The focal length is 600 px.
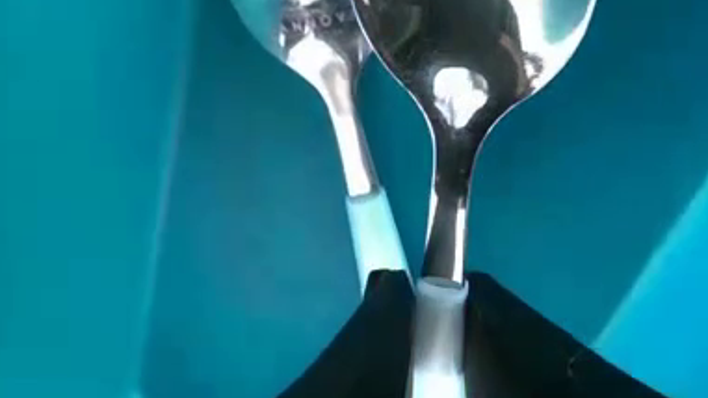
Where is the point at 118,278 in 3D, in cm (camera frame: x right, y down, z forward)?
(-5.7, 1.9, 15.0)

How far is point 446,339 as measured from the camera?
9.6cm

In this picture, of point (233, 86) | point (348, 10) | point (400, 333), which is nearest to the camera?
point (400, 333)

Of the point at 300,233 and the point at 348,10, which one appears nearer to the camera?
the point at 348,10

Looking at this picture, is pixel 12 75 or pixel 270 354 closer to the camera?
pixel 12 75

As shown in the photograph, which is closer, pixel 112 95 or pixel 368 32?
pixel 368 32

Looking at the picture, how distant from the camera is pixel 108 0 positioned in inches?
4.54

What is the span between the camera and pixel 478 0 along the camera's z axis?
0.299ft

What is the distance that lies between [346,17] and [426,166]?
3.8 centimetres

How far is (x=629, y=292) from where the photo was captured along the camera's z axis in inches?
5.34

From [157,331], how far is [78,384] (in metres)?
0.030

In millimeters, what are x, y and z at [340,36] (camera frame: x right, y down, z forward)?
(-2, -28, 104)

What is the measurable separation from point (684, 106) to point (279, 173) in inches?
3.28

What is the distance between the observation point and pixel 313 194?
0.134 meters

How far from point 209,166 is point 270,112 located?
20mm

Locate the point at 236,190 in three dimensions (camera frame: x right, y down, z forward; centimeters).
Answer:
(-2.6, -0.2, 13.6)

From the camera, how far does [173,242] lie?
144 mm

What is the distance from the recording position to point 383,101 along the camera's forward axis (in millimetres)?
118

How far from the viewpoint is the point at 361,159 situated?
4.68 inches

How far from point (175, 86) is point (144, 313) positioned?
0.209 feet

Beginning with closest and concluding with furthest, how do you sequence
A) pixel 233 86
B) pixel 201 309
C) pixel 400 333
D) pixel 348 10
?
1. pixel 400 333
2. pixel 348 10
3. pixel 233 86
4. pixel 201 309

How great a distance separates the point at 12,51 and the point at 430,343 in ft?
0.319

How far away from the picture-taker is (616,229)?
0.428 feet
